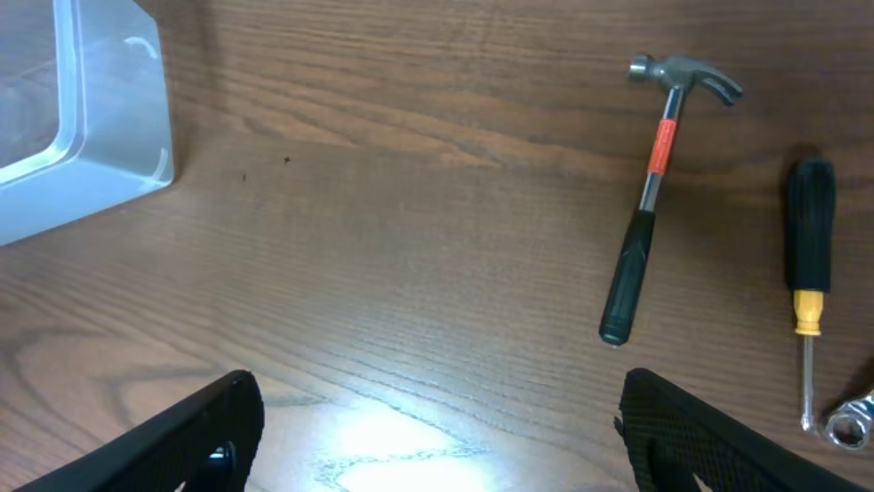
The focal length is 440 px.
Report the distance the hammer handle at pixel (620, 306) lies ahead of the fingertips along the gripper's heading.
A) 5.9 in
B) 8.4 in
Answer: A) 5.9 in
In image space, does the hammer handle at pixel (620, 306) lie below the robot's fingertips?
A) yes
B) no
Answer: B) no
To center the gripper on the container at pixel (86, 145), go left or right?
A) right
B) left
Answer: B) left
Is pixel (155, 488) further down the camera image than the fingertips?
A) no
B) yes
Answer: B) yes
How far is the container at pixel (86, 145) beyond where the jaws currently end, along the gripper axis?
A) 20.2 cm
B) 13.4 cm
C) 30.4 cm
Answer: A) 20.2 cm
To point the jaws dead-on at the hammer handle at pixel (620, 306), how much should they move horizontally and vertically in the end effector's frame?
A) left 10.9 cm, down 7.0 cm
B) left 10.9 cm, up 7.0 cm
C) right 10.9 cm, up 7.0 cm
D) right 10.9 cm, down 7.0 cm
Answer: D) right 10.9 cm, down 7.0 cm
